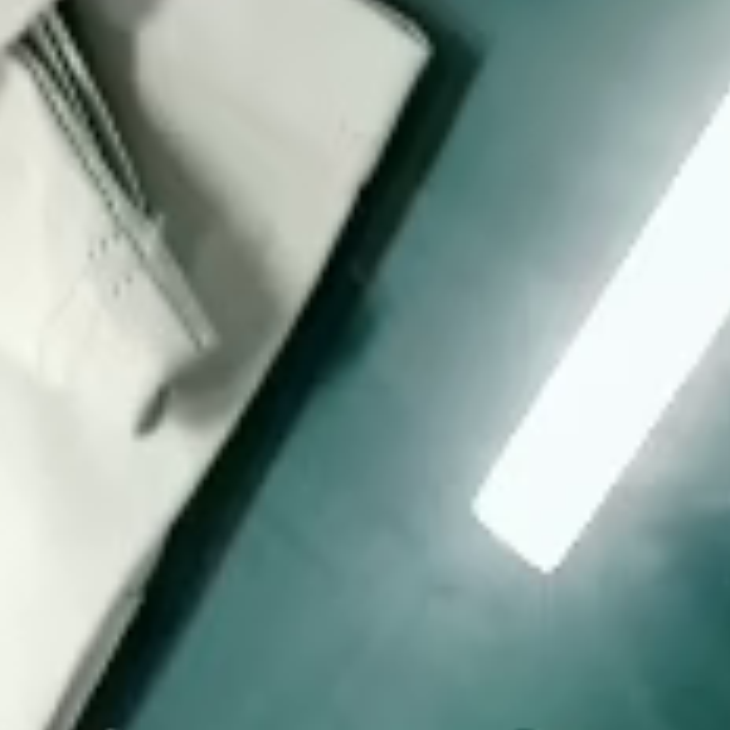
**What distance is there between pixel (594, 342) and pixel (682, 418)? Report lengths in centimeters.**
roughly 1.4 centimeters

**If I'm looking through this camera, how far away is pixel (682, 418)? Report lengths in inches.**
7.1 inches or so.

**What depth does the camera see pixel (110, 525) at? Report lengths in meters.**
Estimated at 0.216 meters.

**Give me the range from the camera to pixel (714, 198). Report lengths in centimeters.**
Somewhere near 17.5 centimeters.

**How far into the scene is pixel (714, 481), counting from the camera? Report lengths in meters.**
About 0.178 meters.

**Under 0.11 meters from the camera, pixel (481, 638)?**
No

